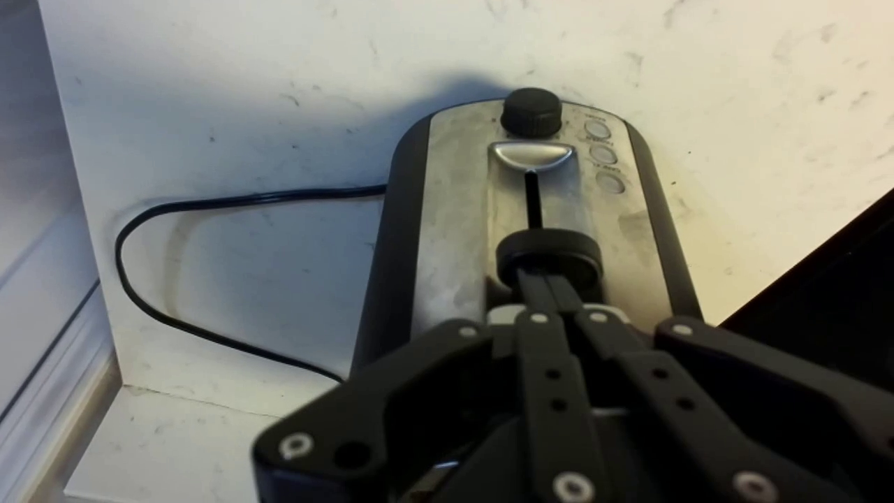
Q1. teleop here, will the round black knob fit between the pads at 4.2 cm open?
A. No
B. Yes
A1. B

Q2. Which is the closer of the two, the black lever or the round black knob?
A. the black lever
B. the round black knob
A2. A

